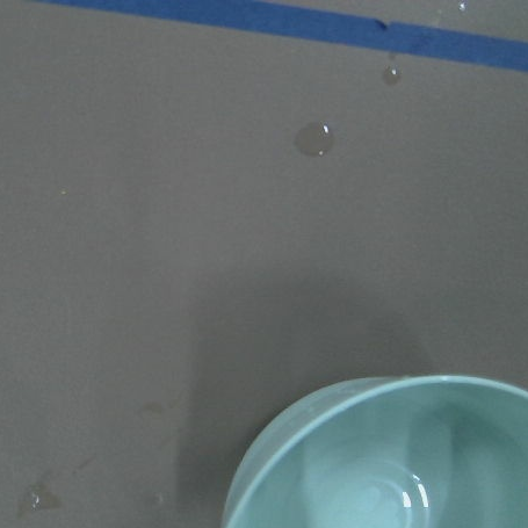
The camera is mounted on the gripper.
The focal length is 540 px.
Taking error as where the robot ended minus where it should be, in image x increasing rightward: if it should be at the light blue cup but ended at the droplet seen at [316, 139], is the error negative or positive? negative
Looking from the camera, where would a wedge on the droplet stop it from drifting sideways into the light blue cup, left or right? right
If you convert top-origin pixel y to y-up coordinates using y' = height - y, which has the smaller y', the light blue cup or the droplet? the light blue cup
